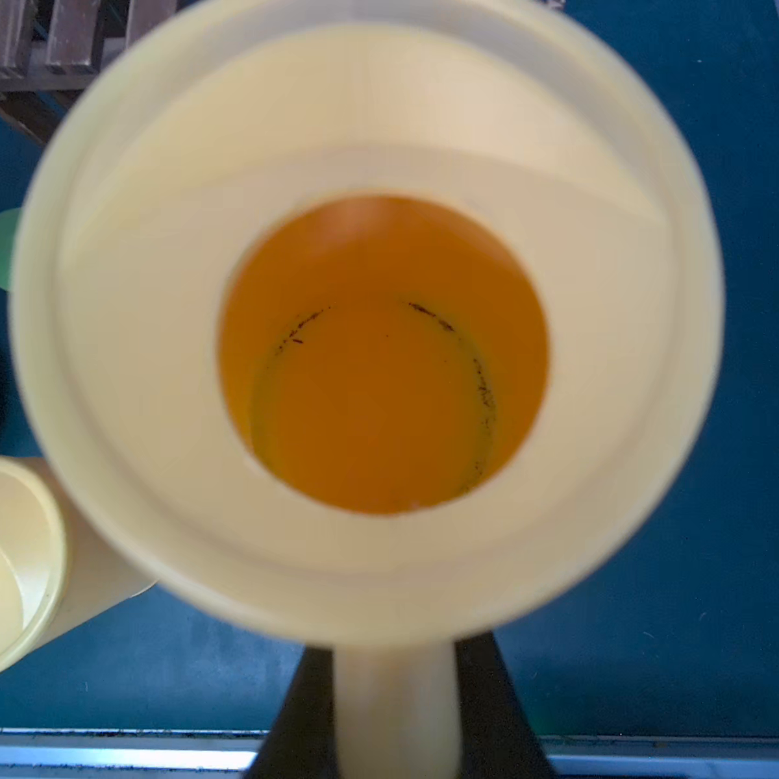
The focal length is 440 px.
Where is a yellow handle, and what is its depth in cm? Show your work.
Position in the image: (391, 734)
Edges: (334, 716), (458, 710)
Apparent size = √((458 - 334)² + (716 - 710)²) = 124 px
Physical size ≈ 1.8 cm
Depth = focal length · physical size / apparent size = 440 · 1.8 / 124 = 6.4 cm
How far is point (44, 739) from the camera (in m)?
0.30
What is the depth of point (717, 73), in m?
0.36
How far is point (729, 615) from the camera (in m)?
0.29
